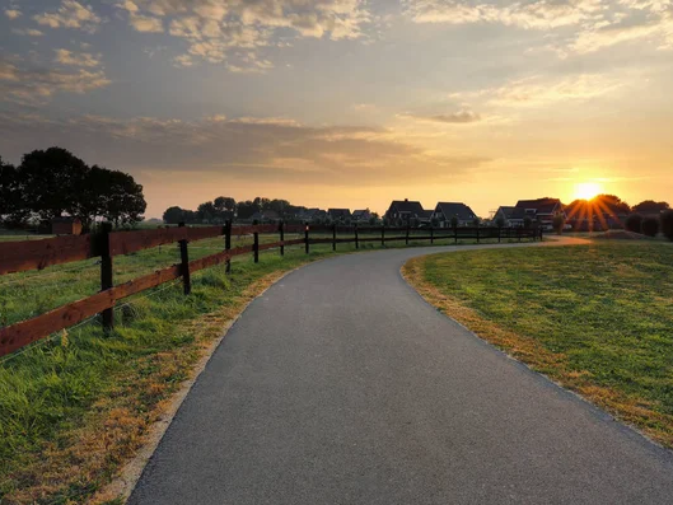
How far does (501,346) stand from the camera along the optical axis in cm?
619

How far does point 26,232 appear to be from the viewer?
64181 millimetres

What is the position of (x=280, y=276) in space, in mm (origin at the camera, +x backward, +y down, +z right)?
(-13444, 773, -1777)

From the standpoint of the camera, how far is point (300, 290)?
1071 centimetres

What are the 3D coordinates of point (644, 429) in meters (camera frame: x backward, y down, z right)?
(-3.77, 1.59, 2.76)

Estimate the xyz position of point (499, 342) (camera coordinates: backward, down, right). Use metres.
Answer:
(-6.38, 1.37, 2.47)

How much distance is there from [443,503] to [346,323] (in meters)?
4.78

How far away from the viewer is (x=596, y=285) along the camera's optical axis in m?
12.5

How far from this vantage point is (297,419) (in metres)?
3.84

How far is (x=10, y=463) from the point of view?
3179 mm

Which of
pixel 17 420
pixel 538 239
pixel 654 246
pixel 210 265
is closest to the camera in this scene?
pixel 17 420

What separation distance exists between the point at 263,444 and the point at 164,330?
4.06 metres

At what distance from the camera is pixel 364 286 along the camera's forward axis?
11.4m

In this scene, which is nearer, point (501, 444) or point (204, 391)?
point (501, 444)

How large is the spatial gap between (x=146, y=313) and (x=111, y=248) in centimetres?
145

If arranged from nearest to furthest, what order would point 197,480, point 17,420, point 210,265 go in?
1. point 197,480
2. point 17,420
3. point 210,265

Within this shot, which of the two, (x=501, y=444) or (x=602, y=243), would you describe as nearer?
(x=501, y=444)

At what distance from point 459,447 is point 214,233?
9981 millimetres

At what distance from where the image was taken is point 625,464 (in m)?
3.17

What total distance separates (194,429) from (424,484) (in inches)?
78.5

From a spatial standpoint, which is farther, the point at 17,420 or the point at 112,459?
the point at 17,420

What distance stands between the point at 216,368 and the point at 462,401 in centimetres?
290

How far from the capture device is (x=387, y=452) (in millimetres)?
3293
